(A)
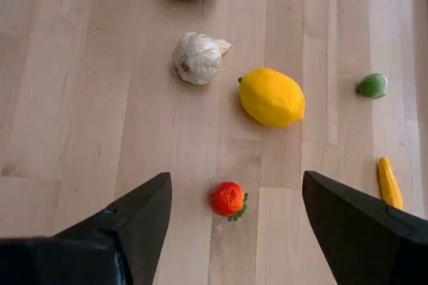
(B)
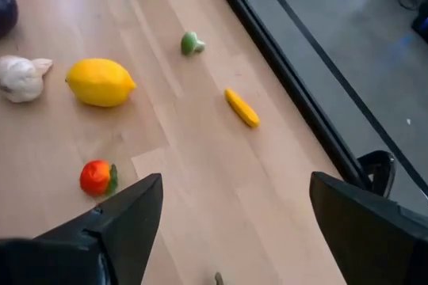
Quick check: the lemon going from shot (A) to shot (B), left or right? left
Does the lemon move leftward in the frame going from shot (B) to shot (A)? no
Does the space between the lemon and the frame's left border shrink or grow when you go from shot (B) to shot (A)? grow
